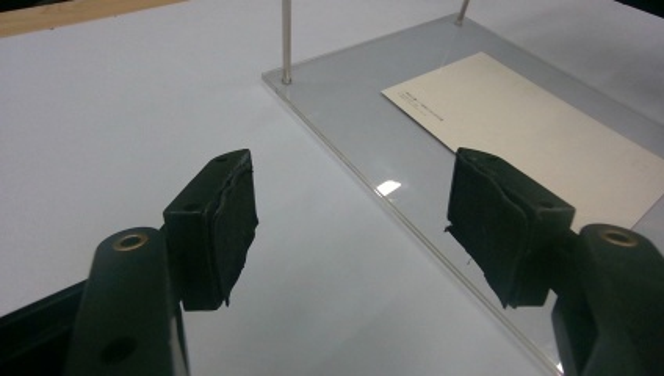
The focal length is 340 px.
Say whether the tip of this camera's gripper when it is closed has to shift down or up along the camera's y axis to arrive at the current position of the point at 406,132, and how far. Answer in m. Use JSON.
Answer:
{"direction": "up", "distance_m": 0.036}

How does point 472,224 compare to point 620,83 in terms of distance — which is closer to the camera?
point 472,224

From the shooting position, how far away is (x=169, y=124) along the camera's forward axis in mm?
234

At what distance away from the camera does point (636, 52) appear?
35.9 centimetres

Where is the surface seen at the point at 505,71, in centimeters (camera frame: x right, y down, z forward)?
(16.0, -10.9, 31.3)

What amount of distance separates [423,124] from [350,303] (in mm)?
149

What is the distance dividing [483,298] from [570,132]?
0.174 m

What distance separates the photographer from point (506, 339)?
0.161 m

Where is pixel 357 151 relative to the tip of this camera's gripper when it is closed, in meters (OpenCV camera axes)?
(0.013, -0.021, 0.125)

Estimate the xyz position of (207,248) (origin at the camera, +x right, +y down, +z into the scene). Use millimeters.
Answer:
(-28, 13, 75)

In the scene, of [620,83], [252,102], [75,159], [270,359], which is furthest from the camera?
[620,83]

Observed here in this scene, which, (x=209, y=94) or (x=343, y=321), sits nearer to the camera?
(x=343, y=321)

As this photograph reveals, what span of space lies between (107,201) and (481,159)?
19.5 cm

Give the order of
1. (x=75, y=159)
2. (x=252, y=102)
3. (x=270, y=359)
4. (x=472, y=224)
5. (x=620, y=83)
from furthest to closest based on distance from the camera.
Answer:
1. (x=620, y=83)
2. (x=252, y=102)
3. (x=75, y=159)
4. (x=270, y=359)
5. (x=472, y=224)

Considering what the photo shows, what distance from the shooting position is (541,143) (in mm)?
252

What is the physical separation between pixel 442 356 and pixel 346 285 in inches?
2.12

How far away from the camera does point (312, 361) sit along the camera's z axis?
0.149m

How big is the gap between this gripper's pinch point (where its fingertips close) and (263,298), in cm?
8.9

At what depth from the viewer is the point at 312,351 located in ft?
0.495

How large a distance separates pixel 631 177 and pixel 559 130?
0.185 ft

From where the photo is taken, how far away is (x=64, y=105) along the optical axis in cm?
23.6

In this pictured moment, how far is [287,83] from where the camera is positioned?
0.899 feet

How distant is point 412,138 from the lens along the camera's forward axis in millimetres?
244

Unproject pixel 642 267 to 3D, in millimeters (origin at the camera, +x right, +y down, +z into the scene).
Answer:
(57, 14, 62)

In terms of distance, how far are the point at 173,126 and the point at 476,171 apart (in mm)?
209

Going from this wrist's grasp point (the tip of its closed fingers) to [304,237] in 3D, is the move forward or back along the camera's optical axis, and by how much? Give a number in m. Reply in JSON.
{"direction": "forward", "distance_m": 0.079}

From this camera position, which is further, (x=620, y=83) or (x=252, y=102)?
(x=620, y=83)
